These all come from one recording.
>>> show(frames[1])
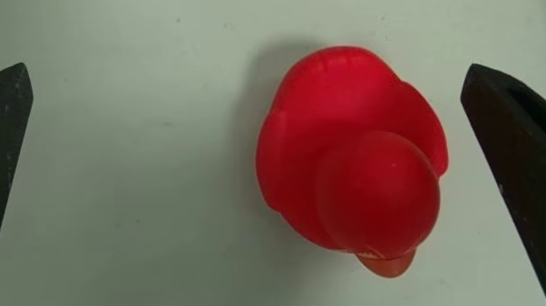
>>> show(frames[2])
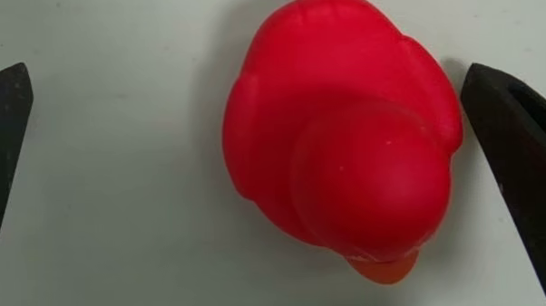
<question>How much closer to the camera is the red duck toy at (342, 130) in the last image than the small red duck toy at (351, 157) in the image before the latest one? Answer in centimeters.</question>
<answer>2.9 centimetres</answer>
